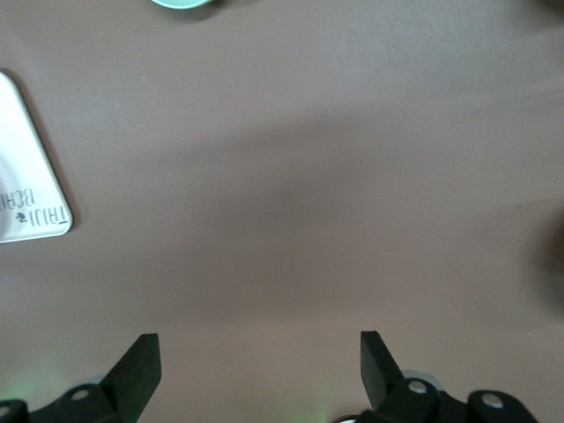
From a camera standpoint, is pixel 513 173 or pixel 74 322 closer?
pixel 513 173

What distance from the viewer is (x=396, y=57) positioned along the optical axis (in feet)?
1.315

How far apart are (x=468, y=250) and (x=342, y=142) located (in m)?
0.232

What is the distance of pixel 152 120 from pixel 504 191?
0.484 meters

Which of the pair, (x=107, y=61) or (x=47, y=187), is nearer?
(x=107, y=61)

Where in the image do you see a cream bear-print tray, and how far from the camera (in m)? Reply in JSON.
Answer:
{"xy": [22, 176], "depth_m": 0.557}

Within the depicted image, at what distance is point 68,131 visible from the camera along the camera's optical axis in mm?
515

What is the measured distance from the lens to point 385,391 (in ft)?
0.376

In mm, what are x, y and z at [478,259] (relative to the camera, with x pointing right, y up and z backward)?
(271, -65, -472)

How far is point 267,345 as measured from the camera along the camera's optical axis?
59.7 cm

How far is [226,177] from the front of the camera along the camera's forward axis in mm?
496

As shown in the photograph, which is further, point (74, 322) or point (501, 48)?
point (74, 322)

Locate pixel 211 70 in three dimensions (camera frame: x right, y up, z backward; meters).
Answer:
(-0.094, 0.187, -0.444)

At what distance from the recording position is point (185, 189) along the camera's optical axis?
51.5 cm

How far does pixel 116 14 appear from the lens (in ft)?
1.445

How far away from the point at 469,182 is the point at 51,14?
597mm

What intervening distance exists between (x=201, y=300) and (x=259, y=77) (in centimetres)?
37.5

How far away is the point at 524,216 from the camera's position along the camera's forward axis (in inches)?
17.31
